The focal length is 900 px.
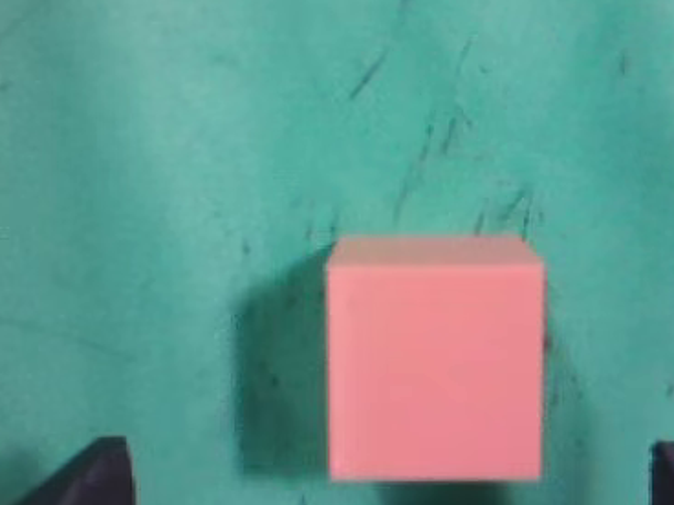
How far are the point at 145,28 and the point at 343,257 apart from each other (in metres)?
0.053

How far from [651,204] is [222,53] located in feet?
0.246

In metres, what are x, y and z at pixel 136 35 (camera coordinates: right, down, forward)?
(-0.033, -0.036, 0.150)

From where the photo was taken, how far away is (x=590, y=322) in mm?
149

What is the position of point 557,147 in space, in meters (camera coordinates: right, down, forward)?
(0.036, -0.017, 0.146)

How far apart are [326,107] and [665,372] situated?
0.072 metres

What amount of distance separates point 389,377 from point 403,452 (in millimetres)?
11

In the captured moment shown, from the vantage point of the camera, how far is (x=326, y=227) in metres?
0.151

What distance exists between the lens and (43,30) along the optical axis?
152 millimetres

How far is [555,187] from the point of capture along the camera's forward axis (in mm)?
147

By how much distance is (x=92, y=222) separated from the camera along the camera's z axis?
6.07 inches

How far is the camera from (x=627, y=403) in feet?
0.494

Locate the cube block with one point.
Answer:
[438,355]

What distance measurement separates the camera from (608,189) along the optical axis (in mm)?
146

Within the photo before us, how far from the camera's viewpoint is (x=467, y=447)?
12.4 centimetres
